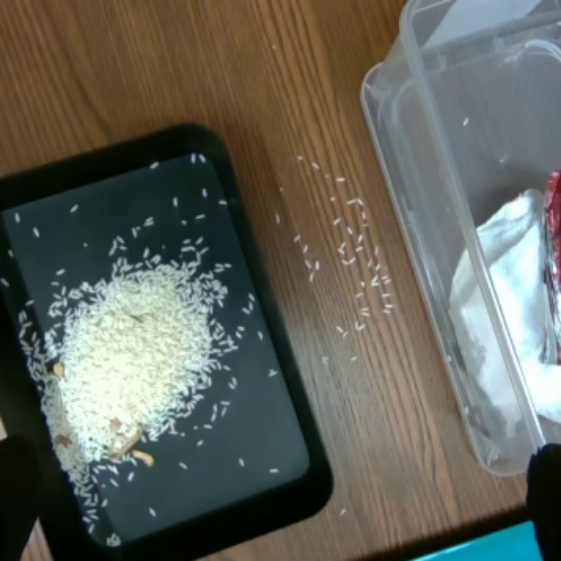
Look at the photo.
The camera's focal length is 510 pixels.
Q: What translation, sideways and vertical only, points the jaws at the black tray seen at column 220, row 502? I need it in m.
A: left: 0.049 m and down: 0.231 m
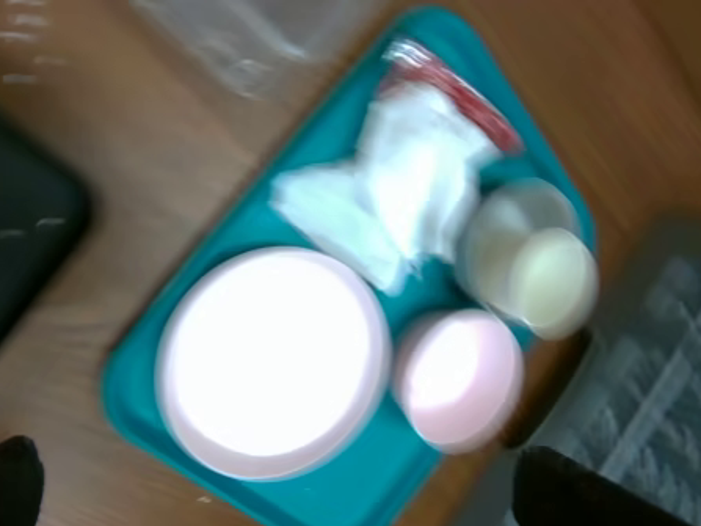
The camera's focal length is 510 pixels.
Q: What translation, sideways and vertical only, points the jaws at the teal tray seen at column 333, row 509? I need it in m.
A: right: 0.048 m and down: 0.320 m
